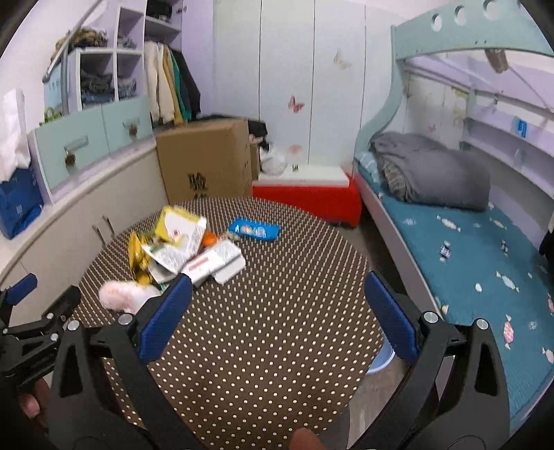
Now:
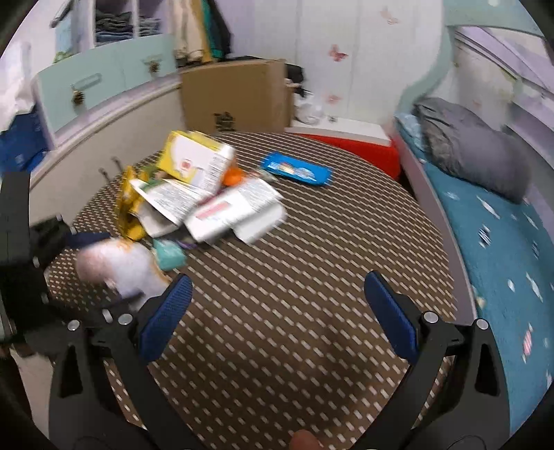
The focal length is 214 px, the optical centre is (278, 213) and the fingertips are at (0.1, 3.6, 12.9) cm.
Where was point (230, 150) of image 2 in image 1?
[204, 222]
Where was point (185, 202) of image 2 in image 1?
[180, 259]
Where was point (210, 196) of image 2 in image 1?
[195, 254]
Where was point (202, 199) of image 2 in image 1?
[190, 257]
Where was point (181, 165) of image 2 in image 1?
[172, 233]
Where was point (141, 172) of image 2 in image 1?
[141, 237]
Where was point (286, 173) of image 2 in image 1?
[247, 233]
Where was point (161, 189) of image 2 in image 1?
[163, 251]
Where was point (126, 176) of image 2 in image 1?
[132, 241]
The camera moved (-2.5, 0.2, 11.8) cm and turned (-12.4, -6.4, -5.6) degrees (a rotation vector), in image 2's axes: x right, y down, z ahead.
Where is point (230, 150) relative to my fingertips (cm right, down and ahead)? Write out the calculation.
In image 1: (204, 222)
Lens distortion: too large to triangulate
Depth by eye: about 24.0 cm
Right of the camera: about -5.7 cm
Down from the camera: about -7.4 cm
Offset = (right, down, depth) - fingertips = (-5.7, -7.4, 24.0) - (0.1, 3.6, 12.9) = (-5.8, -11.0, 11.1) cm
Would closing now pinch that exact spot? no
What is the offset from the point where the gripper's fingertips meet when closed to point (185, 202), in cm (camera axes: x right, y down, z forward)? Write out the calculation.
In image 1: (180, 259)
Lens distortion: too large to triangulate
Depth by eye: about 20.0 cm
Right of the camera: about -9.3 cm
Down from the camera: about -1.1 cm
Offset = (right, down, depth) - fingertips = (-9.3, -1.1, 20.0) - (0.1, 3.6, 12.9) = (-9.4, -4.7, 7.1) cm
Would closing now pinch that exact spot? no
